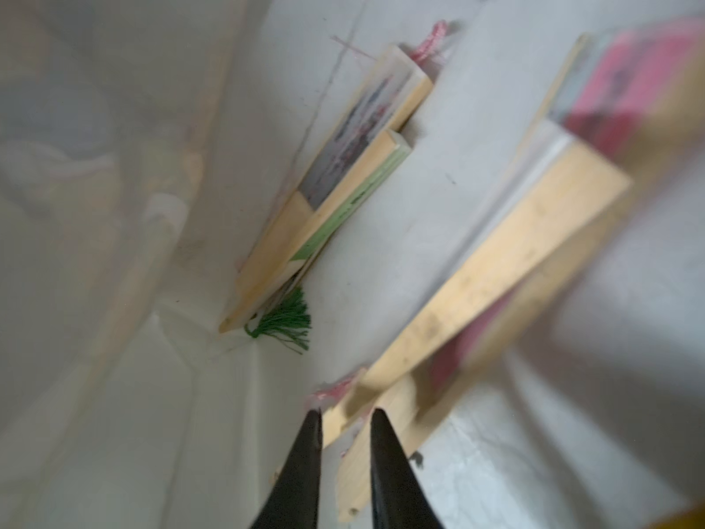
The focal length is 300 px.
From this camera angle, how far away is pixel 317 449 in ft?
0.260

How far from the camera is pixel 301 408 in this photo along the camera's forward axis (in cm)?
22.6

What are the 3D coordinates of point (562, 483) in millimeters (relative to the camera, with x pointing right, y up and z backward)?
(73, -71, -105)

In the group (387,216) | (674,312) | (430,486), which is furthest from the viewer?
(387,216)

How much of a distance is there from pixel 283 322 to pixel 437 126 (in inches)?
7.86

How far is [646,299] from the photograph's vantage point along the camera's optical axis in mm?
83

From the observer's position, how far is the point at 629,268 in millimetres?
83

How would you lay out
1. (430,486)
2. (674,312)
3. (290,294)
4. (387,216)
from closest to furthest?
(674,312) → (430,486) → (387,216) → (290,294)

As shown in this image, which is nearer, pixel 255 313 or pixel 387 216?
pixel 387 216

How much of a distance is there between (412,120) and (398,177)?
1.52 inches

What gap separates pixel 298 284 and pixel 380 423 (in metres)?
0.200

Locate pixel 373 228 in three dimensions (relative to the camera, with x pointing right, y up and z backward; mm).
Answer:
(15, 24, -211)

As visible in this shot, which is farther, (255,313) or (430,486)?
(255,313)

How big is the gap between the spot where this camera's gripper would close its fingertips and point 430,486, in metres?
0.073

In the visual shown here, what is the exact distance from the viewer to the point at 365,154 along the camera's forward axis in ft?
0.634

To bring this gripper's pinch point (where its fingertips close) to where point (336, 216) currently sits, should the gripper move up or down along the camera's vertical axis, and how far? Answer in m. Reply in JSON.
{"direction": "up", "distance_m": 0.083}

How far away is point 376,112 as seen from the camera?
0.647 ft

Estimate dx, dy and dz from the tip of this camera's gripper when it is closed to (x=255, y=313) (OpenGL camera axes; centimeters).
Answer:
(-9.7, 0.4, -20.1)

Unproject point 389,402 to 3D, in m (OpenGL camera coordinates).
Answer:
(0.018, -0.064, -0.148)

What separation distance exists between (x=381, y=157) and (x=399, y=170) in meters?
0.022

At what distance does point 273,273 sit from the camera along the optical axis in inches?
9.99

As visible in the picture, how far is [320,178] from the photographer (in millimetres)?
233

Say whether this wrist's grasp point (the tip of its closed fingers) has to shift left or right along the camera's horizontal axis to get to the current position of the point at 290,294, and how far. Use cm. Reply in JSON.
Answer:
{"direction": "left", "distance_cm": 5.8}

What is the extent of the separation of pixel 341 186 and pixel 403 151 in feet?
0.155

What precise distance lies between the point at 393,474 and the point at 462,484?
8.5 cm

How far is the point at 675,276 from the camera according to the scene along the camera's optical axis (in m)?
0.078
